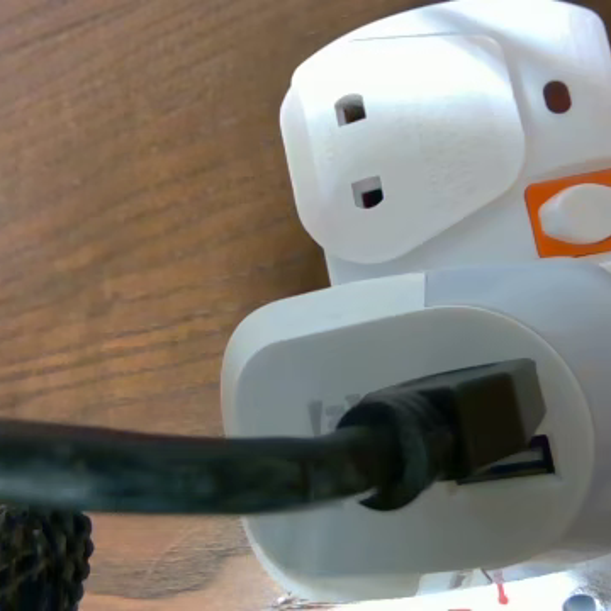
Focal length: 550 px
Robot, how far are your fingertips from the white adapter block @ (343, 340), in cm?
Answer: Measured at the fingertips, my distance to the white adapter block @ (343, 340) is 3.2 centimetres.
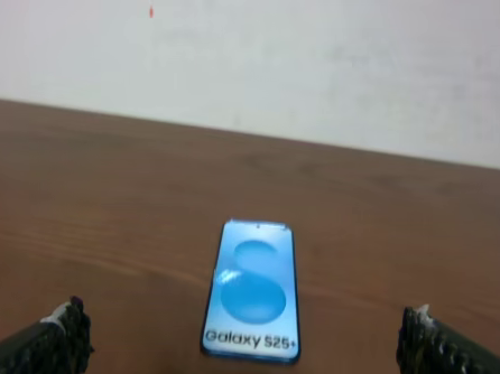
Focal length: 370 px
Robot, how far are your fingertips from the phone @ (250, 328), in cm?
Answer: Measured at the fingertips, my distance to the phone @ (250, 328) is 19.6 centimetres.
